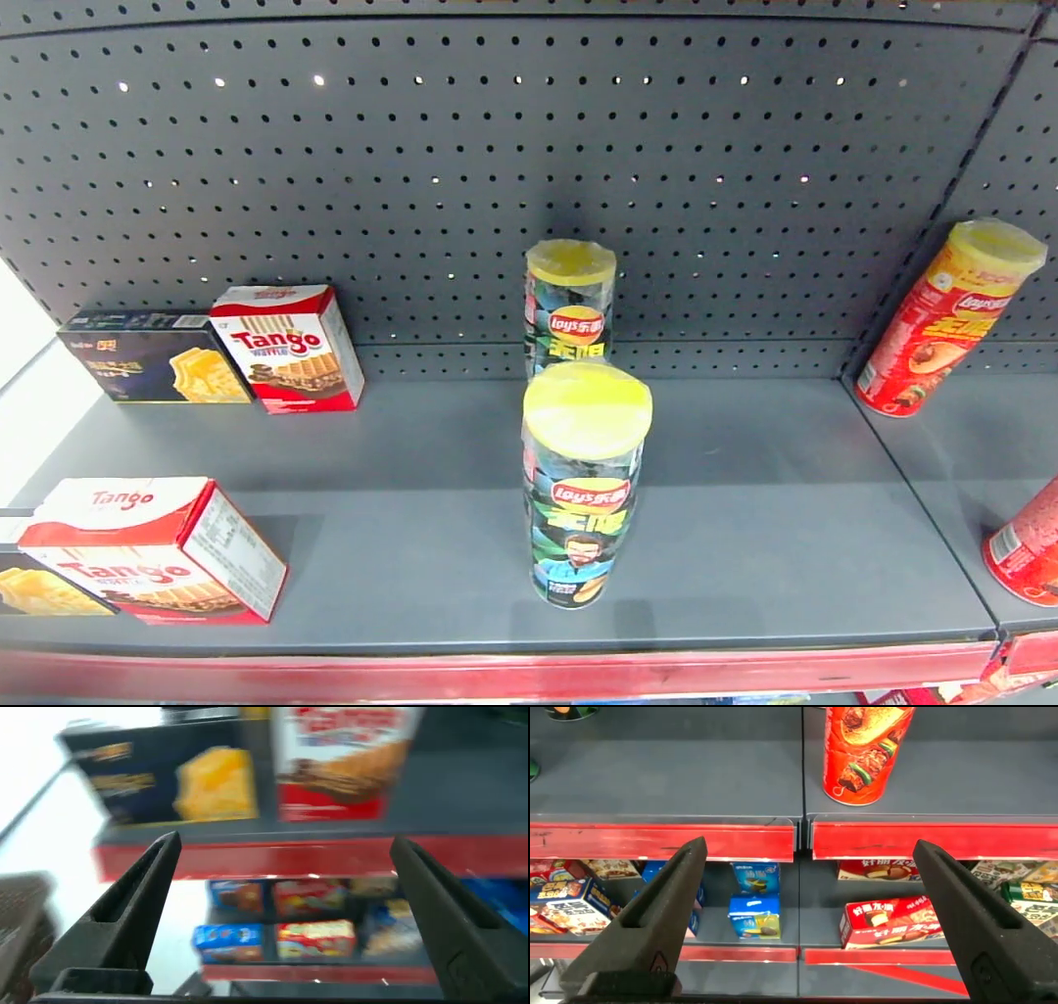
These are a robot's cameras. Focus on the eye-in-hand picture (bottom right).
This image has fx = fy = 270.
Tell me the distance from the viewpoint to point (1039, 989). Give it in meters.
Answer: Maybe 0.063 meters.
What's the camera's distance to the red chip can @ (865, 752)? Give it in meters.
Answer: The camera is 0.233 meters from the red chip can @ (865, 752).
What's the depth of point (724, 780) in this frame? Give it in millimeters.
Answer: Estimated at 308 millimeters.
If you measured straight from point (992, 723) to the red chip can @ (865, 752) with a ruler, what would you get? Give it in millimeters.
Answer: Around 273 millimeters, point to point.
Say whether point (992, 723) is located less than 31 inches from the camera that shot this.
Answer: yep
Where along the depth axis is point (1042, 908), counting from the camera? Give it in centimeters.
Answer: Estimated at 50.1 centimeters.
